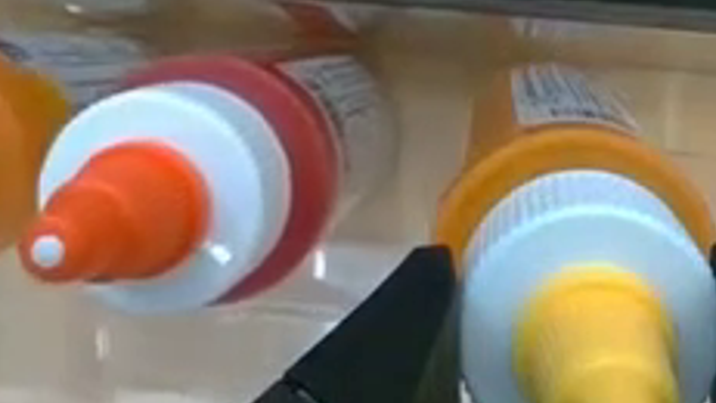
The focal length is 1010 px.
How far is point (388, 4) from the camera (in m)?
0.199
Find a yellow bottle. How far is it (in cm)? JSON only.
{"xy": [578, 230], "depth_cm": 9.8}
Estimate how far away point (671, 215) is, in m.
0.106
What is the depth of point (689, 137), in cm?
21.4
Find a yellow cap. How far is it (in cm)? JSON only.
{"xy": [596, 339], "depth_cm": 8.9}
